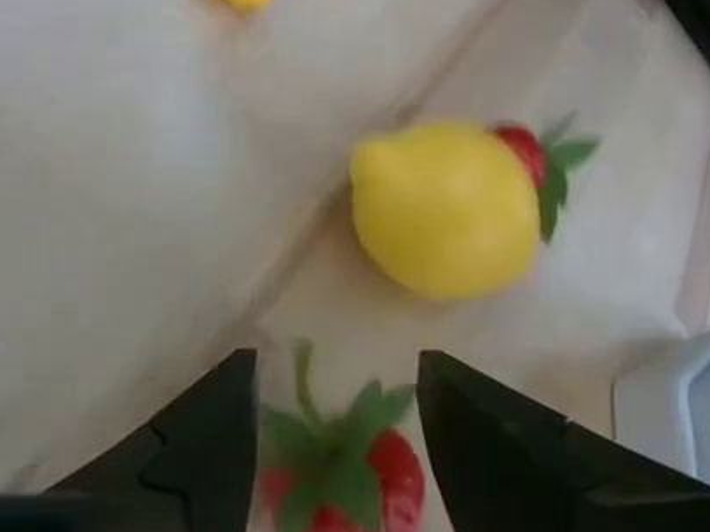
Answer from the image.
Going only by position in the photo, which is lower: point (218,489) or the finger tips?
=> point (218,489)
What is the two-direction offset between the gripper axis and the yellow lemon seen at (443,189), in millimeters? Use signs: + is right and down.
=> 23, -28
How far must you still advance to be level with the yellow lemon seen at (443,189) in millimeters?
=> 35
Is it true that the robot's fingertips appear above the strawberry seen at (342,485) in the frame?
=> yes
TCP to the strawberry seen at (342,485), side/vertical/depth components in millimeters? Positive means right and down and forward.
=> -1, 26, 0
